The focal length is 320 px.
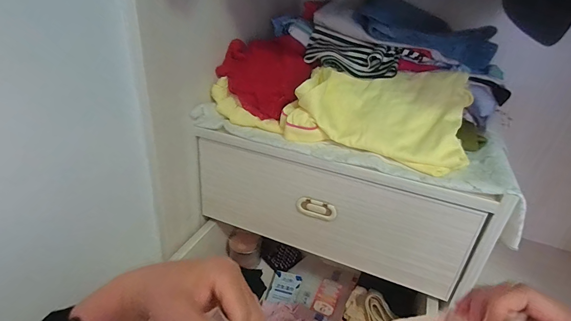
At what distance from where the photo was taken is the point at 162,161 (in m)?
0.550

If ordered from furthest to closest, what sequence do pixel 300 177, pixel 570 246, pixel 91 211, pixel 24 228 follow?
pixel 570 246
pixel 300 177
pixel 91 211
pixel 24 228

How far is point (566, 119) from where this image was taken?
2.554 ft

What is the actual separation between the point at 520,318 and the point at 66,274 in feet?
1.677

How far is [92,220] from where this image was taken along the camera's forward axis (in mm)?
450

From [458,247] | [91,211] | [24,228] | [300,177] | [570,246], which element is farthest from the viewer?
[570,246]

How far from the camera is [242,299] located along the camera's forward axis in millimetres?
261

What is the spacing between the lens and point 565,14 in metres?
0.463

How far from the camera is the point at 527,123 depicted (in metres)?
0.829

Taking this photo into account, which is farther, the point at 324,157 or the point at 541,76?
the point at 541,76

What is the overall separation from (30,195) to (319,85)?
0.412 meters

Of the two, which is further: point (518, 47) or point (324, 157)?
point (518, 47)

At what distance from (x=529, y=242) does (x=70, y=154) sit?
115.3cm

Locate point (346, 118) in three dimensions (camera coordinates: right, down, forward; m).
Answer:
(0.106, -0.073, 0.562)

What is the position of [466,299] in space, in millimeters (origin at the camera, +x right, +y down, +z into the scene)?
(162, 125, 289)

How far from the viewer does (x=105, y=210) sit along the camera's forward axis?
1.527 feet

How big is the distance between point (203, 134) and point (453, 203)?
43.3 centimetres

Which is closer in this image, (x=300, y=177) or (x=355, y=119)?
(x=355, y=119)

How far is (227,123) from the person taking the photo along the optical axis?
22.77 inches

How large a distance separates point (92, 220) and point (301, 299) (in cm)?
45.9

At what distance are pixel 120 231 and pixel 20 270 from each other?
136 mm

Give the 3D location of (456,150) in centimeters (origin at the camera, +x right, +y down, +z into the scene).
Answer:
(25.9, -1.5, 49.0)

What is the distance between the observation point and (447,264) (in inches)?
20.26
